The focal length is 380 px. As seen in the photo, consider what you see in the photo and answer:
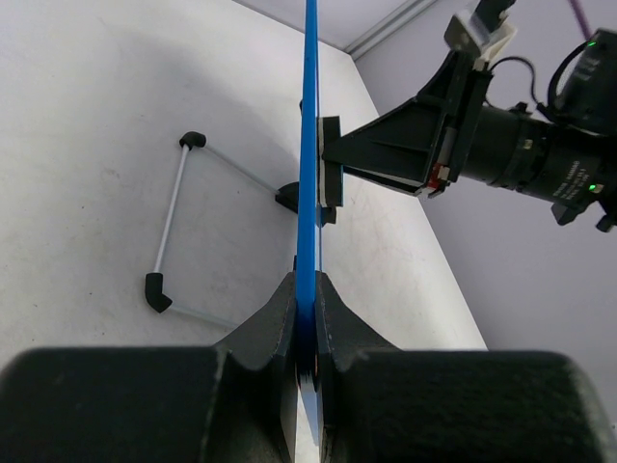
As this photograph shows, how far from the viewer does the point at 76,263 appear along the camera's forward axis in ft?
0.691

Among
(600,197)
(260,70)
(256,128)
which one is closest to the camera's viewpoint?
(600,197)

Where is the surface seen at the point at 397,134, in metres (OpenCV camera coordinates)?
(0.066, -0.078, 0.287)

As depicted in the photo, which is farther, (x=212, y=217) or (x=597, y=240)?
(x=597, y=240)

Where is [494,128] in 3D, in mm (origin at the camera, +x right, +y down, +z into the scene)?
(135, -80, 275)

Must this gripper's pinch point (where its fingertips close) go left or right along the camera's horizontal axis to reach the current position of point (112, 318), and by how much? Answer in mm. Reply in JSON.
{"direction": "left", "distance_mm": 112}

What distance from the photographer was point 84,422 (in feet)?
0.099

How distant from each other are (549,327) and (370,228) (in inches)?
19.27

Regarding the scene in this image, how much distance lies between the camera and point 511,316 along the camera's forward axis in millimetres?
782

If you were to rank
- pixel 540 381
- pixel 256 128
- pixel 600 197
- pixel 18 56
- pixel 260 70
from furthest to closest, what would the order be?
pixel 260 70 > pixel 256 128 > pixel 600 197 > pixel 18 56 > pixel 540 381

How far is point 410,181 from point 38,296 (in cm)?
24.5

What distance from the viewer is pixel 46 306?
19.2 cm

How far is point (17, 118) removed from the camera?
0.217m

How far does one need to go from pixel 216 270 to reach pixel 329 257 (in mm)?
163

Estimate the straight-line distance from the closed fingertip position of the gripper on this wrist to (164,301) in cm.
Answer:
12.6

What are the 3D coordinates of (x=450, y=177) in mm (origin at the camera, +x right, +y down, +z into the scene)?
(101, -43, 273)

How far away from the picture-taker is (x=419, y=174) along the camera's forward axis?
282 mm

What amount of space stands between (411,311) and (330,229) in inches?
7.28

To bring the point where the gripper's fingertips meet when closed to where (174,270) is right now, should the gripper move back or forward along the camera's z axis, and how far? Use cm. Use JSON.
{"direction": "forward", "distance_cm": 10.7}

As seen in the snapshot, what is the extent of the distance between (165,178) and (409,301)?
0.385 m

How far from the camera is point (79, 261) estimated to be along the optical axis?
0.697 ft

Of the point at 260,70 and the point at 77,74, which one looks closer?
the point at 77,74

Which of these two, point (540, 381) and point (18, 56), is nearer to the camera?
point (540, 381)

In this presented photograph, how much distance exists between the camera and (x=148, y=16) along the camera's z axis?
340 millimetres

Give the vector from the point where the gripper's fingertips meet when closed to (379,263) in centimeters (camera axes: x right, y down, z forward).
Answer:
(9.5, 1.8, 36.2)

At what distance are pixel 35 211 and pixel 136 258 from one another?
6.0 centimetres

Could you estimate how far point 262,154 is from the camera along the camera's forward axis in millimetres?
393
